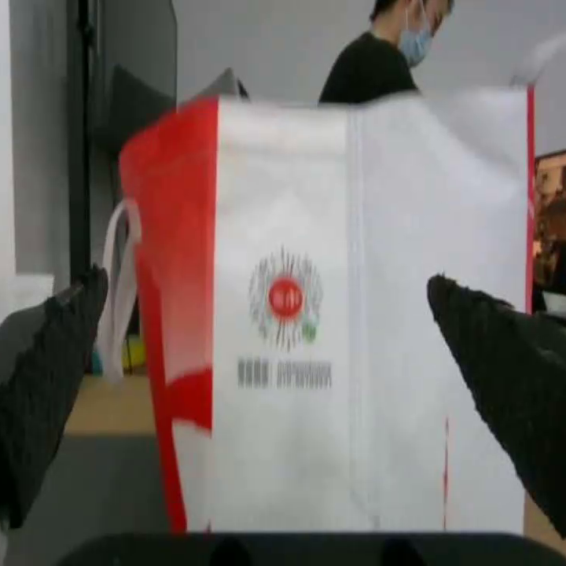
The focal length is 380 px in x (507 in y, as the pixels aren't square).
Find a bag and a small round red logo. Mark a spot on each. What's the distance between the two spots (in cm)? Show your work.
Bag: at (314, 407), depth ≈ 22.7 cm
Small round red logo: at (285, 293), depth ≈ 22.9 cm
Gap across the image ≈ 5.4 cm
Depth gap = 22.9 − 22.7 = 0.2 cm
Straight-line distance = √(gap across the image² + depth gap²) = √(5.4² + 0.2²) = 5.4 cm
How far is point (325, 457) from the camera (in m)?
0.227
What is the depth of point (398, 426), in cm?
22.8
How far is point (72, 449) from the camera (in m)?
0.540
